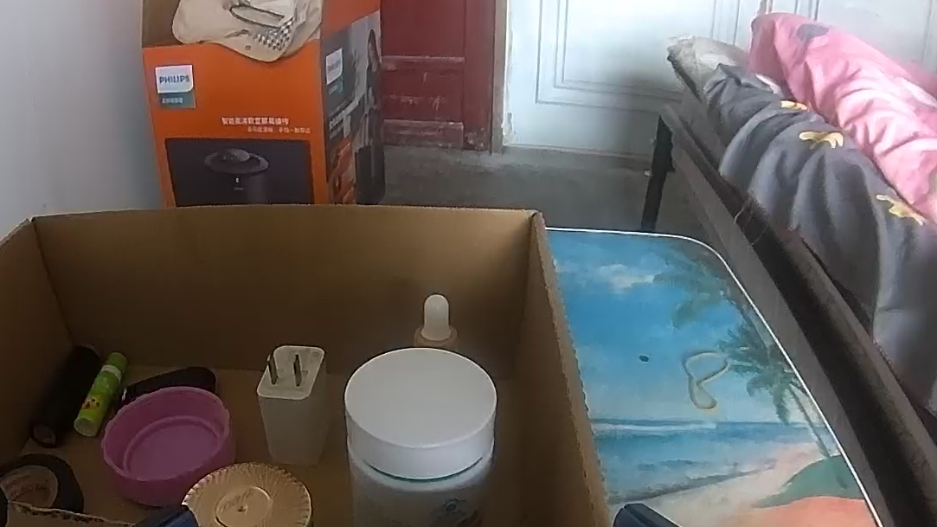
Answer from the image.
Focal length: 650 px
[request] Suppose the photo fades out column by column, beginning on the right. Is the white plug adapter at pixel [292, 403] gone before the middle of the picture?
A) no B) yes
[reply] A
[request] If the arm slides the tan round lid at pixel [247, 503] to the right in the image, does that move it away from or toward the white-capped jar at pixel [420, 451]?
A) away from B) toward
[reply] B
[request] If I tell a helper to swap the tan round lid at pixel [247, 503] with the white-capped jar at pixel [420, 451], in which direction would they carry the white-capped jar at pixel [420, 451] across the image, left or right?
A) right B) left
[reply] B
